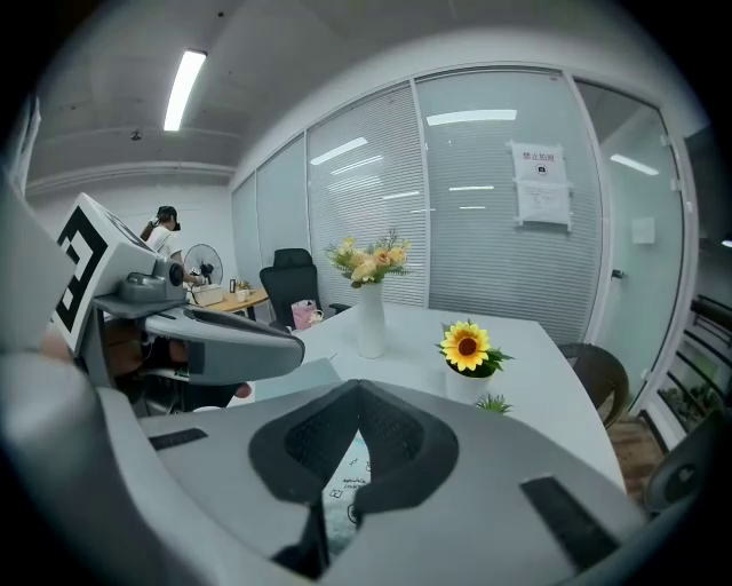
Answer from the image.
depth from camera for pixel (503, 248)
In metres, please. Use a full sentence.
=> The camera sees pixel (503, 248) at a depth of 0.837 m.
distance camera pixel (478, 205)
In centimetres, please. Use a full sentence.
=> Relative to the camera, pixel (478, 205) sits at a depth of 85.1 cm.
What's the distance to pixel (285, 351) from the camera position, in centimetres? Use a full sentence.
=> Pixel (285, 351) is at a depth of 10.8 cm.
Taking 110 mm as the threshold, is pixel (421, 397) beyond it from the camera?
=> No
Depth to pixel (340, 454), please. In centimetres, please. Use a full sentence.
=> The distance from the camera to pixel (340, 454) is 7.5 cm.
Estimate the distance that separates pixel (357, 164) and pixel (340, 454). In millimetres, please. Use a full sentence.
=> Pixel (357, 164) and pixel (340, 454) are 1553 mm apart.
